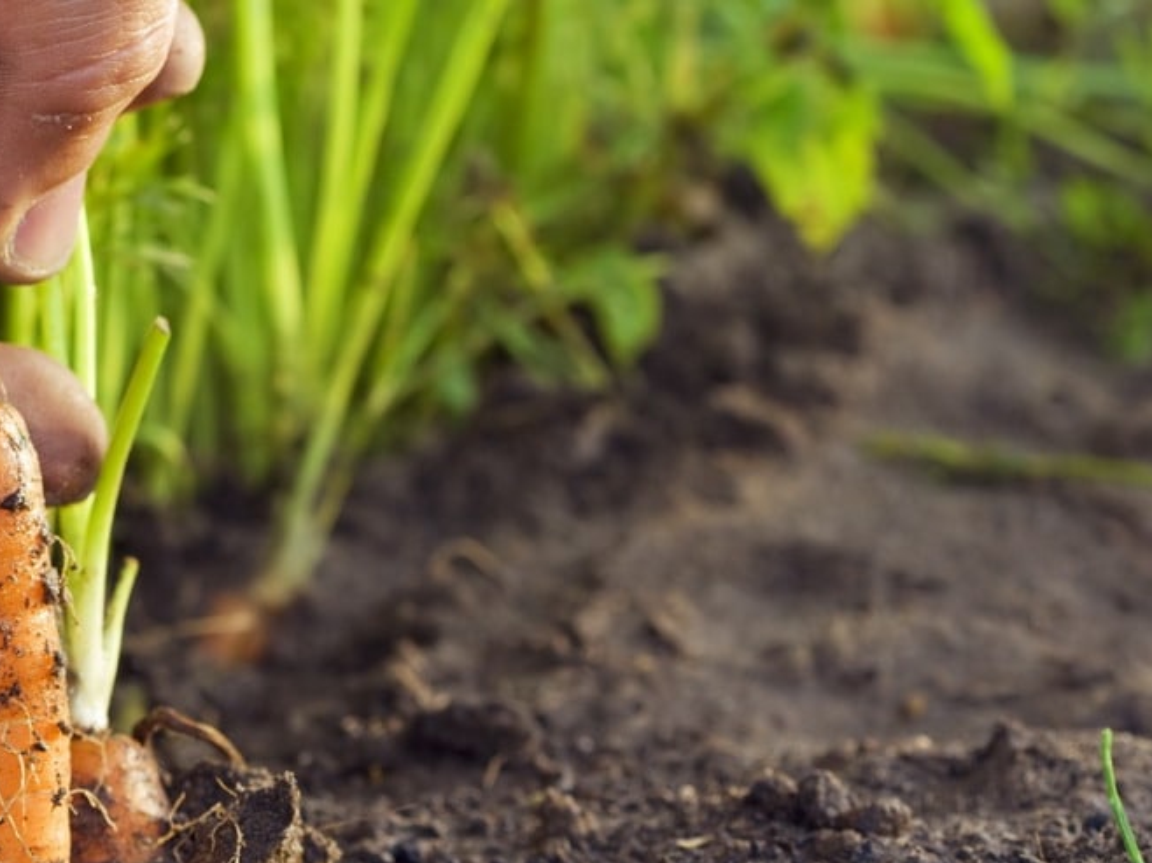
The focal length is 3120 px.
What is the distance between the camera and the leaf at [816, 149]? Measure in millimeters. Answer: 597
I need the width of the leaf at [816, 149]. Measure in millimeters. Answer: 25
